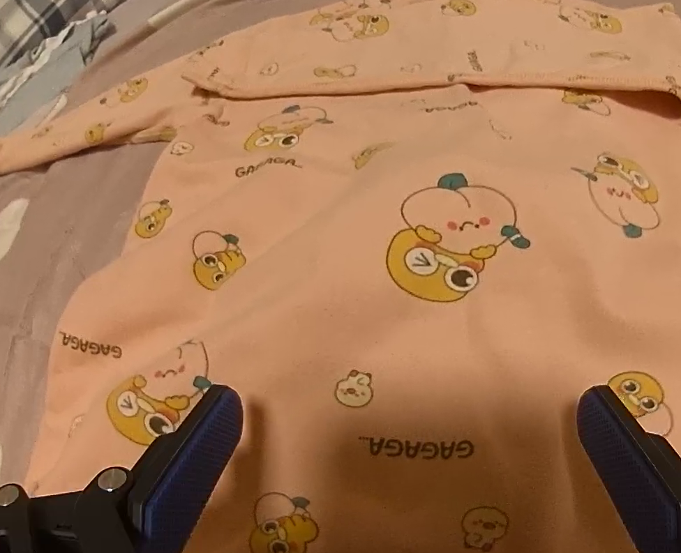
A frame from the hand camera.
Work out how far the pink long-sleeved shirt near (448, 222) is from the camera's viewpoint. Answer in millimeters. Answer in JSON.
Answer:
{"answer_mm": 139}
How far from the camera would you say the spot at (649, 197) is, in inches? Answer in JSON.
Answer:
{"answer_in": 5.7}
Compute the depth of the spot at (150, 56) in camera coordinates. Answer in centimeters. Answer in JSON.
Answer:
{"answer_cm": 34.8}
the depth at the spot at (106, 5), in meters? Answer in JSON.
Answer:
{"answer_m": 0.540}
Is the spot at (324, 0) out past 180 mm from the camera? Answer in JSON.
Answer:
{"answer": true}
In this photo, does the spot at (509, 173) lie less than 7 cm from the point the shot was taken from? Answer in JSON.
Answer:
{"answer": false}
